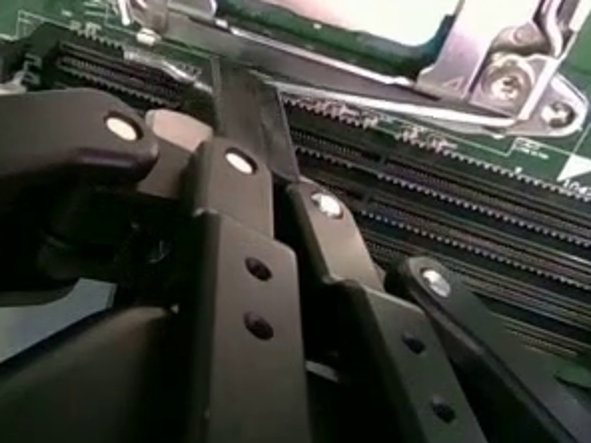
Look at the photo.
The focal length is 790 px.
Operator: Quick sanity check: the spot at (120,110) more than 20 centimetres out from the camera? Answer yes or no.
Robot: no
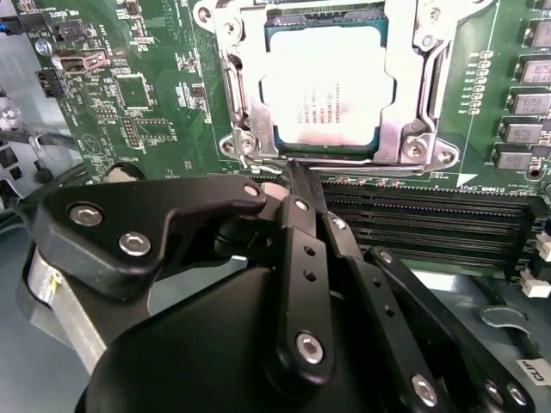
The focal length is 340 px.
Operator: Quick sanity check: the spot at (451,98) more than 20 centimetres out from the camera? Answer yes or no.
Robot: no
